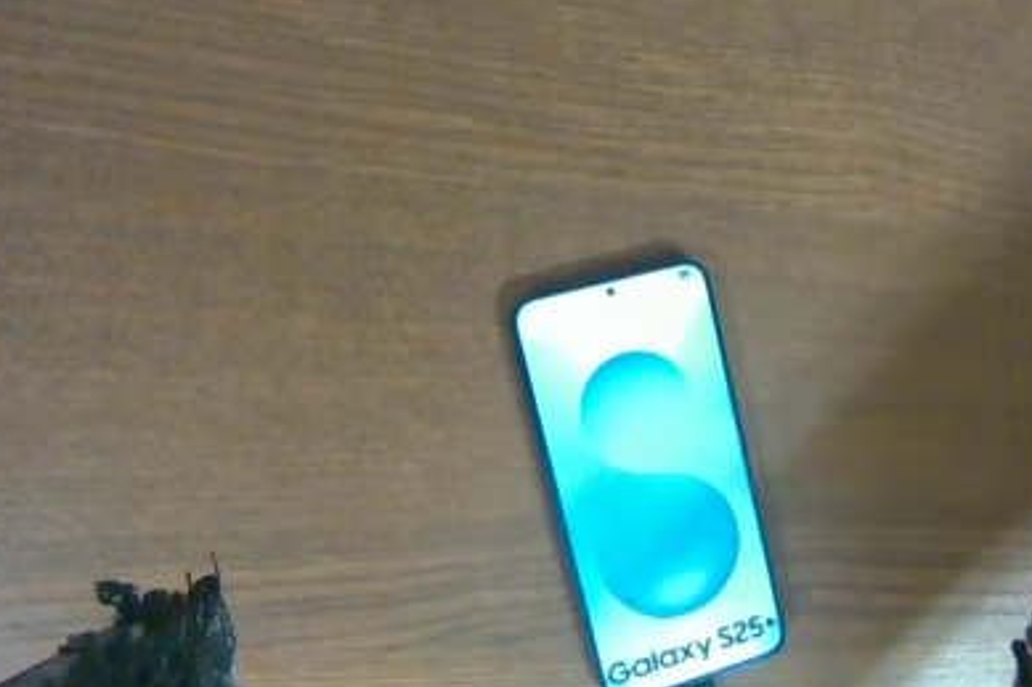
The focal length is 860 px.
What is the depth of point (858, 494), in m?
0.355
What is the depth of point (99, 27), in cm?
27.8
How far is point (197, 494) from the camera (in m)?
0.291
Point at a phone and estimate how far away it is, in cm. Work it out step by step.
Pixel: (622, 348)
Edge pixels: (605, 280), (699, 678)
Apparent size = √((699 - 605)² + (678 - 280)²) = 409 px
Actual size ≈ 15.7 cm
Distance = focal length · actual size / apparent size = 860 · 15.7 / 409 = 33.0 cm
